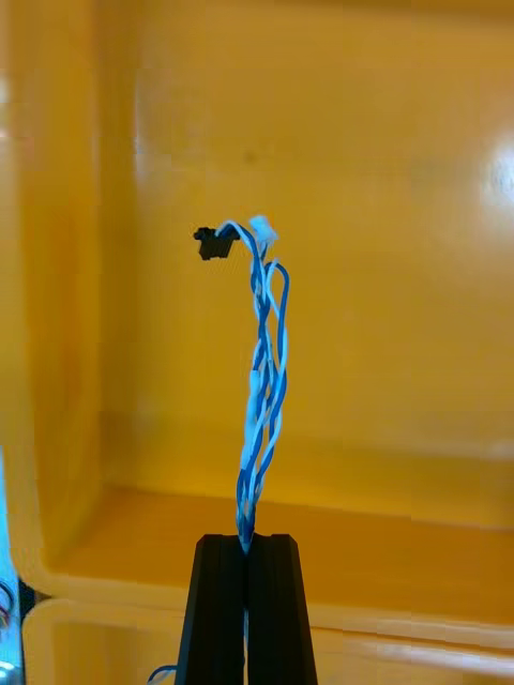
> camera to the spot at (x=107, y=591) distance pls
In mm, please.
Approximately 210 mm
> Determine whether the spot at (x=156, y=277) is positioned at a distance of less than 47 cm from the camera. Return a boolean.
True
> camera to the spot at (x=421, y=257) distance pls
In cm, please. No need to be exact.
Approximately 22 cm
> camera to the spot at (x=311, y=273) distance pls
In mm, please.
Approximately 222 mm
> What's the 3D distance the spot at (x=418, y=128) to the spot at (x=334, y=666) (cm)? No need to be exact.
Approximately 36 cm
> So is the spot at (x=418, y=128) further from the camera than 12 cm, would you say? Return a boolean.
True
